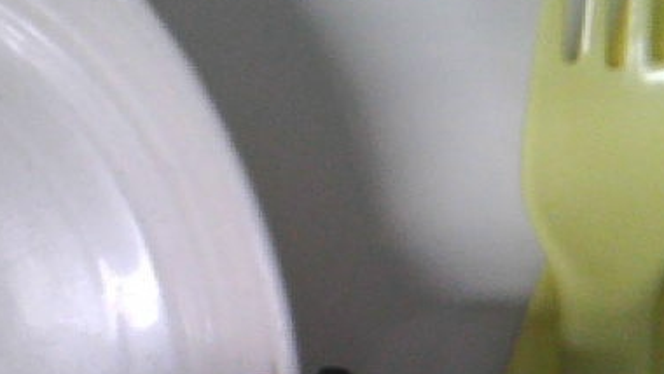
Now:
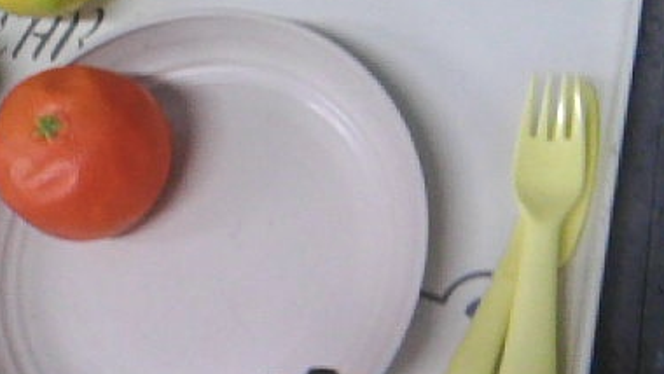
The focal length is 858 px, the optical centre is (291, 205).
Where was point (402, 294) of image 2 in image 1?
out of view
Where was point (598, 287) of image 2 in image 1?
out of view
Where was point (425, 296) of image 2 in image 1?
out of view
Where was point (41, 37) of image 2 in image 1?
out of view
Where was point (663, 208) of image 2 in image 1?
out of view
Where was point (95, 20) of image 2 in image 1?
out of view
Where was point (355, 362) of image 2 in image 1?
out of view
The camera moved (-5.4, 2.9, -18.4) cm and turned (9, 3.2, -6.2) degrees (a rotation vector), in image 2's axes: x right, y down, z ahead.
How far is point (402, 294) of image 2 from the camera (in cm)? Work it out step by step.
Match in image 1: out of view, so can't triangulate
Estimated depth ≈ 31.6 cm
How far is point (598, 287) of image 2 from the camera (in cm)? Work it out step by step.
Match in image 1: out of view, so can't triangulate
Estimated depth ≈ 29.2 cm
